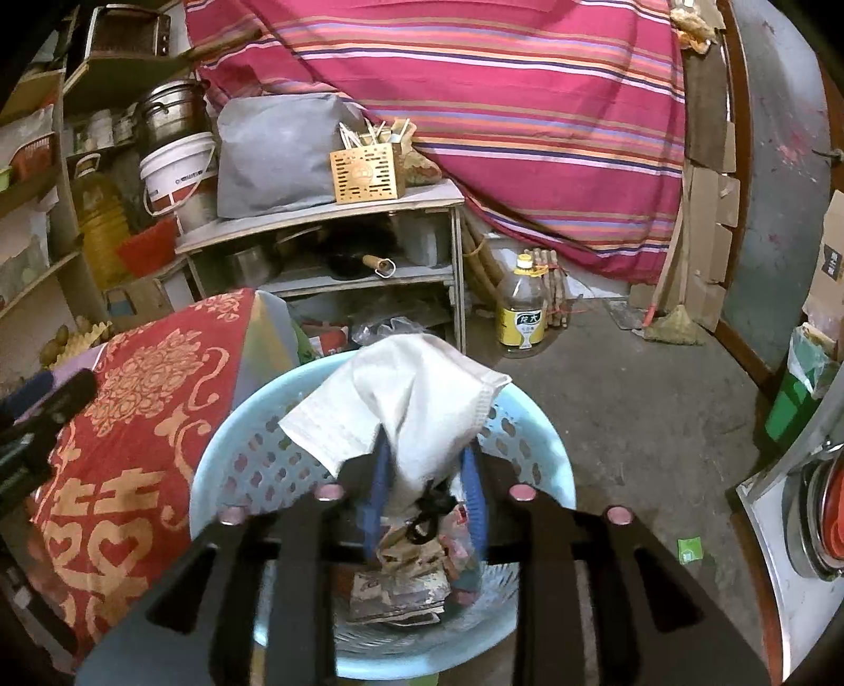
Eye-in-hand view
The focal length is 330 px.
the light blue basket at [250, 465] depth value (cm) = 22.6
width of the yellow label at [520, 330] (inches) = 6.2
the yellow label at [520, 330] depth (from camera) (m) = 0.987
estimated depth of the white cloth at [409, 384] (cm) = 11.2
